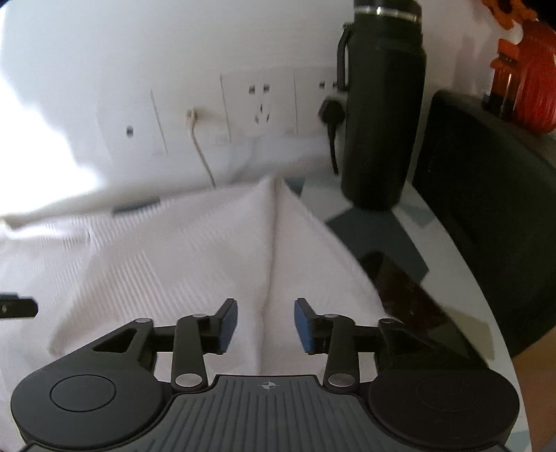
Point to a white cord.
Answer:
(201, 153)

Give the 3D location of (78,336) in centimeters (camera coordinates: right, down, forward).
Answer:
(-18.3, 9.4, 19.4)

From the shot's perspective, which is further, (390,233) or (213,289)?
(390,233)

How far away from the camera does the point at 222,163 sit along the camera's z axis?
337mm

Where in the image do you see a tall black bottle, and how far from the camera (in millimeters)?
(382, 104), 206 millimeters

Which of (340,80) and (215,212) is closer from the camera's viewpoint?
(340,80)

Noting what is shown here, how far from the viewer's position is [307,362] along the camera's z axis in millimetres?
177

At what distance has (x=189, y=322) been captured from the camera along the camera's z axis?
0.089 metres

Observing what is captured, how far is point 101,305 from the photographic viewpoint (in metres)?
0.219

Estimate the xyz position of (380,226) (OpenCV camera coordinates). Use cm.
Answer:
(13.5, -1.7, 27.6)

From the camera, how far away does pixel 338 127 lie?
0.299m

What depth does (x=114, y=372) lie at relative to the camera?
0.053m

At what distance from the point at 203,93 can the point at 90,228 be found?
22.6 centimetres

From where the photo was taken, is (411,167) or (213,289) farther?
(411,167)

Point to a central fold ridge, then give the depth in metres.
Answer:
[274,236], 0.262 metres

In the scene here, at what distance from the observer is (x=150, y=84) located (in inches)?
9.89

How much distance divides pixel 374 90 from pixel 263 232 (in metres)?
0.183

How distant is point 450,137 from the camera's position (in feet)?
0.768

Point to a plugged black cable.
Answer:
[332, 139]

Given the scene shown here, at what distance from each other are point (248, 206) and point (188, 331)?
216 millimetres

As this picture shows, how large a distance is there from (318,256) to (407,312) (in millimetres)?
97
